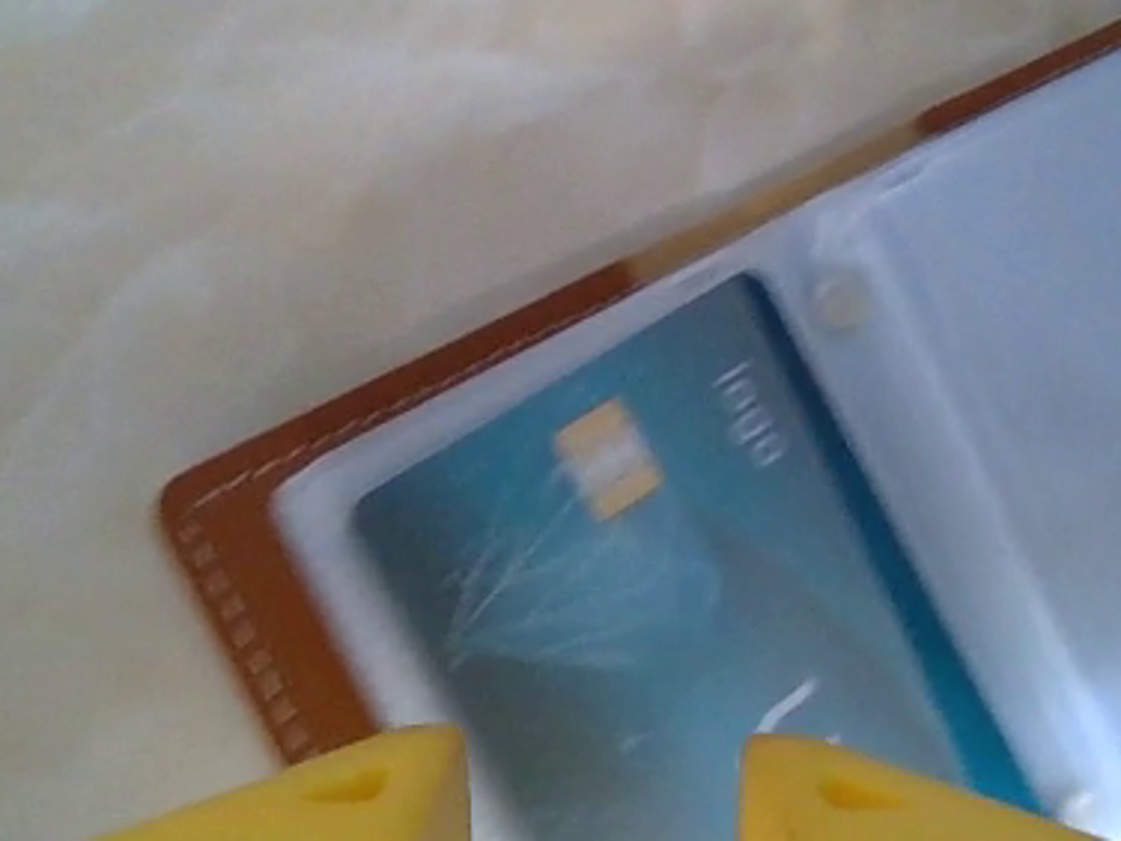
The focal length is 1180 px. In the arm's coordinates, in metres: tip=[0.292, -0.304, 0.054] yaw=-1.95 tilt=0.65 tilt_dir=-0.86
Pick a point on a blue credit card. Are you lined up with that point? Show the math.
Blue credit card: at (651, 568)
Spot straight below the gripper: (511, 722)
Gap right in the picture ≈ 0.015 m
Gap up in the picture ≈ 0.016 m
Picture right, in the arm's axes = (cos(yaw), sin(yaw)) = (cos(-1.95), sin(-1.95)) = (-0.370, -0.929)
Picture up, in the arm's axes = (-sin(yaw), cos(yaw)) = (0.929, -0.370)
Move = gap right × picture right + gap up × picture up = 0.015 × (-0.370, -0.929) + 0.016 × (0.929, -0.370) = (0.009, -0.020) m
New position = tip + move = (0.292, -0.304) + (0.009, -0.020) = (0.301, -0.324) m
Distance to move = √(0.009² + (-0.020)²) = 0.022 m
Lined up (within 0.02 m)? 0.022 ≥ 0.02, so no
